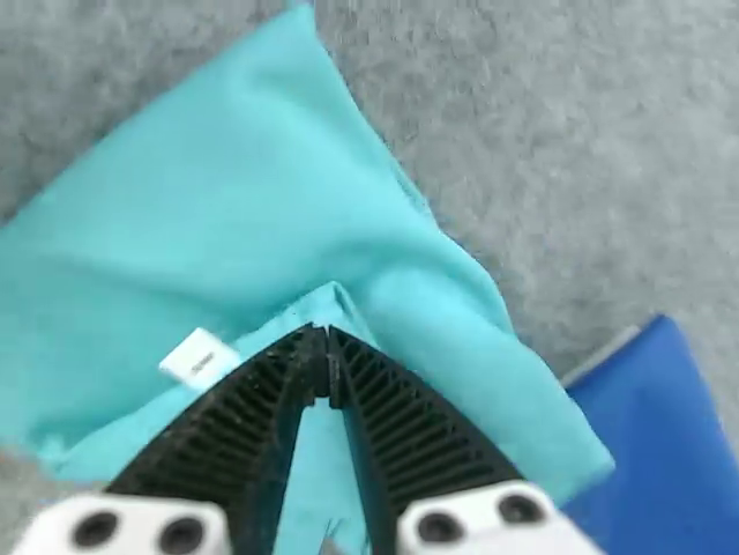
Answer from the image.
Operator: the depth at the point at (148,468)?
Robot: 3.4 inches.
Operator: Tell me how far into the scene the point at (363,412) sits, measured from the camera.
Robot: 4.0 inches.
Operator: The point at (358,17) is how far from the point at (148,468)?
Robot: 6.0 inches.
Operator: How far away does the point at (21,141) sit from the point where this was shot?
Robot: 6.4 inches.
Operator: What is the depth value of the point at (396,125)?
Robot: 7.3 inches.
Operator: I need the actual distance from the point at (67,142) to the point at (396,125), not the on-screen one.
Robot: 4.2 inches.
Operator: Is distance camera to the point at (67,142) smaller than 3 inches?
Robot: No.
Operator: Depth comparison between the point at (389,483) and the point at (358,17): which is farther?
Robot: The point at (358,17).
